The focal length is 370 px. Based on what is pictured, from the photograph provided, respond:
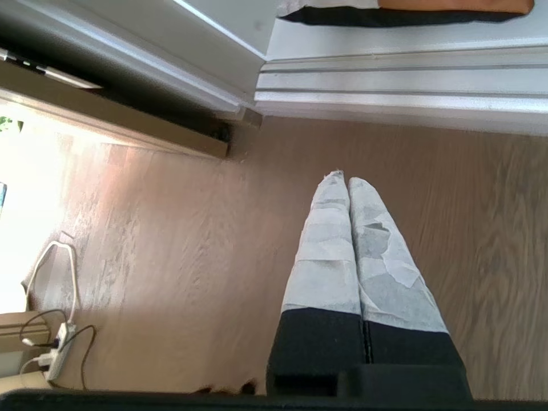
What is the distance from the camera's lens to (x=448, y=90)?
1.761 feet

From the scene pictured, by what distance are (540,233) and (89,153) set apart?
62.23 inches

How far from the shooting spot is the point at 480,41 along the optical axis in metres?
0.511

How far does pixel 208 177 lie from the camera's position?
101.4cm

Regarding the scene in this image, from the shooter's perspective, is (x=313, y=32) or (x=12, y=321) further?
(x=12, y=321)

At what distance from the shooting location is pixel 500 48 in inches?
19.48

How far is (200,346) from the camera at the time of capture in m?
0.943

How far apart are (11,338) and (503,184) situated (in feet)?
5.546

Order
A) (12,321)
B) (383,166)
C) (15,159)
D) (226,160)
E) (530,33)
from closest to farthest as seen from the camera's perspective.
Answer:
(530,33) → (383,166) → (226,160) → (12,321) → (15,159)

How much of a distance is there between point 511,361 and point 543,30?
0.461 metres

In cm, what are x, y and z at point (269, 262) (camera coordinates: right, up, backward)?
(-0.8, -12.7, -82.5)

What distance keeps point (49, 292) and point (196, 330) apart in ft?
3.314

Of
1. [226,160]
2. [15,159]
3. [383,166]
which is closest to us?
[383,166]

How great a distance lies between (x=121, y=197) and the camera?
1.331 meters

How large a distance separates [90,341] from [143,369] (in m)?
0.349

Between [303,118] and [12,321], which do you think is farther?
[12,321]

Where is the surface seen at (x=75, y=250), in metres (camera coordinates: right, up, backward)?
(-0.778, -0.178, -1.536)

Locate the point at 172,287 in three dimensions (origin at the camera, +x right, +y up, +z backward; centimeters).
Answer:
(-28.1, -22.9, -106.2)

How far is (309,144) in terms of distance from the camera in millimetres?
793

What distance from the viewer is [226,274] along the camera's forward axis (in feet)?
3.008

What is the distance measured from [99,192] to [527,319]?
1429mm

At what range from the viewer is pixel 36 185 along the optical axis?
1.970 meters
